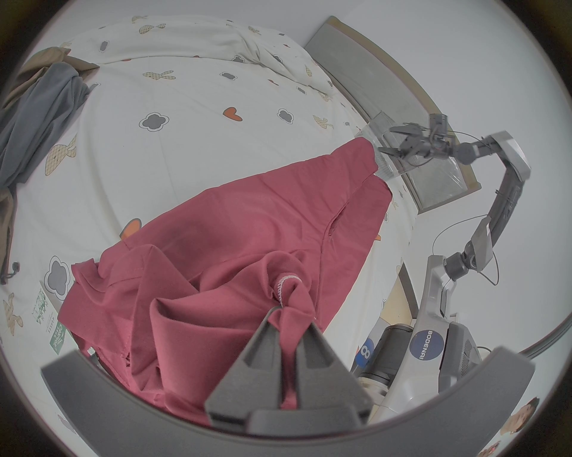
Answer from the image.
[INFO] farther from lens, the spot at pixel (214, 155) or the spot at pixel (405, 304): The spot at pixel (405, 304)
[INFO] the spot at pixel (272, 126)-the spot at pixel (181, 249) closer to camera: The spot at pixel (181, 249)
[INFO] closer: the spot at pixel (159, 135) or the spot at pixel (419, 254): The spot at pixel (159, 135)
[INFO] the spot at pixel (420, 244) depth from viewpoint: 92.9 centimetres
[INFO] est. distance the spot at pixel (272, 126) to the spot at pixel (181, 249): 29.3 centimetres
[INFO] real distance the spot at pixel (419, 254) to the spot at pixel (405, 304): 48.0 centimetres
